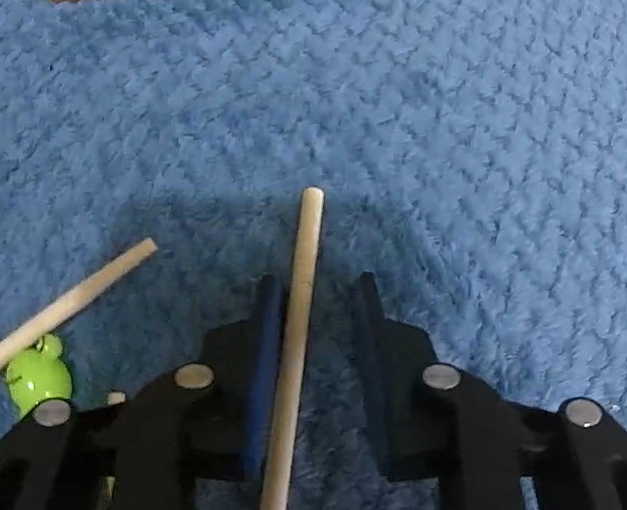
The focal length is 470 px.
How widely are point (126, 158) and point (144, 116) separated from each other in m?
0.019

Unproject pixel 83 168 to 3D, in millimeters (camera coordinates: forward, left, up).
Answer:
(147, 80, 27)

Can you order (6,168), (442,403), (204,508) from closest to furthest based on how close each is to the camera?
(442,403) < (204,508) < (6,168)

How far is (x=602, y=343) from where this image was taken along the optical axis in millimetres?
122

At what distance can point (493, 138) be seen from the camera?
0.155 meters

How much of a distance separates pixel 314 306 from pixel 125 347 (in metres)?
0.053

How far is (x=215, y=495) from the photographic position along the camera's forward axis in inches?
4.20

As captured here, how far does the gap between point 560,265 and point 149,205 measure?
5.11 inches

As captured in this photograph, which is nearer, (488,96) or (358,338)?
(358,338)

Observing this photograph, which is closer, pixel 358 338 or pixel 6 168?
pixel 358 338

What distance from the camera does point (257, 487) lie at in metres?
0.108

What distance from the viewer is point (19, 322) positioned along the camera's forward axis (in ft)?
0.405

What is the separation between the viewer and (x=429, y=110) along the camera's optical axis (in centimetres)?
15.9

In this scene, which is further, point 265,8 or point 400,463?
point 265,8

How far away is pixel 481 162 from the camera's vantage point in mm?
149

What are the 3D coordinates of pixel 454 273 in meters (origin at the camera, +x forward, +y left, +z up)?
(0.133, -0.040, -0.006)

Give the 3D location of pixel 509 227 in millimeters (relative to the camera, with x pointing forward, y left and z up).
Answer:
(139, -61, 7)

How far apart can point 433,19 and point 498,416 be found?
0.170 m

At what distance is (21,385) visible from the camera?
0.103 metres

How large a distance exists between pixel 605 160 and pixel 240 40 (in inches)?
5.98

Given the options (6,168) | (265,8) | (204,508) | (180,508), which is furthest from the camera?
(265,8)

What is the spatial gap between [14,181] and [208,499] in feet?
0.407

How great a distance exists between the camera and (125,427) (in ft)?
0.232
